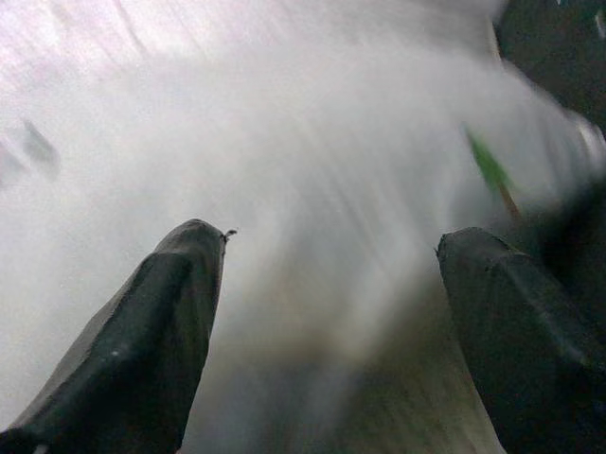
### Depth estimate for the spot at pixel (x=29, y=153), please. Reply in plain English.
The spot at pixel (x=29, y=153) sits 0.18m from the camera.

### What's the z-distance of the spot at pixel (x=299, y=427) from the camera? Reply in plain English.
In this image, the depth of the spot at pixel (x=299, y=427) is roughly 0.16m.

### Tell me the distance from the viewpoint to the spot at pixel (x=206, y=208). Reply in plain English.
Measured from the camera, the spot at pixel (x=206, y=208) is 0.16m away.

